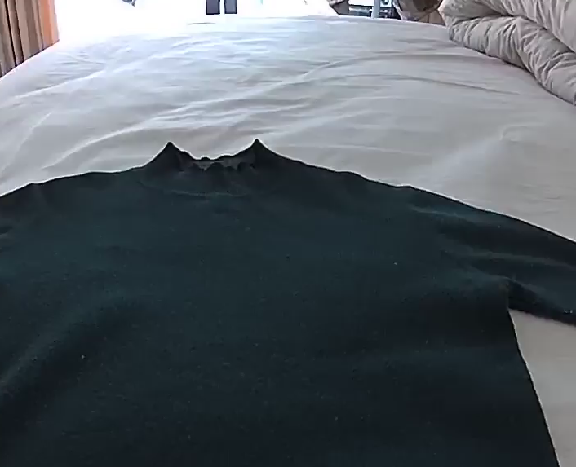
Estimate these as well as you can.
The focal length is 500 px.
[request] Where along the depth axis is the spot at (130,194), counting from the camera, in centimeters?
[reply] around 48.1 cm
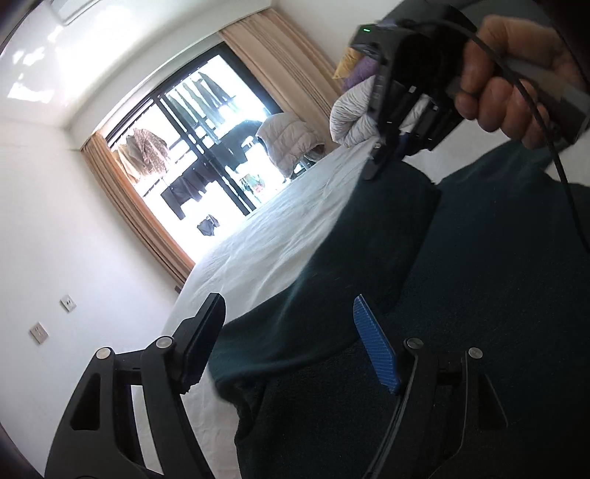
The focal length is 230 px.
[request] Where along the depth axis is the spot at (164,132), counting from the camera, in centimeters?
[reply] around 270.3 cm
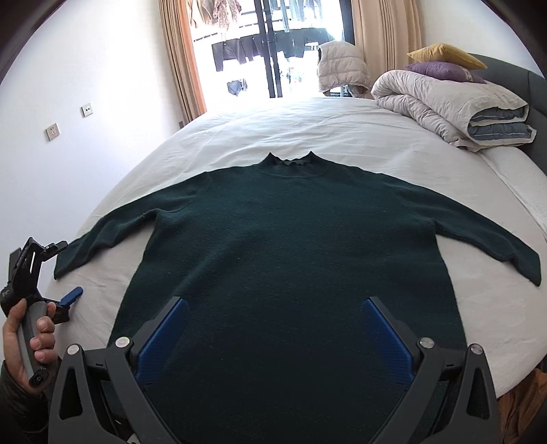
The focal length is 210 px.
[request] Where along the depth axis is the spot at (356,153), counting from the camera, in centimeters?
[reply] around 50.2 cm
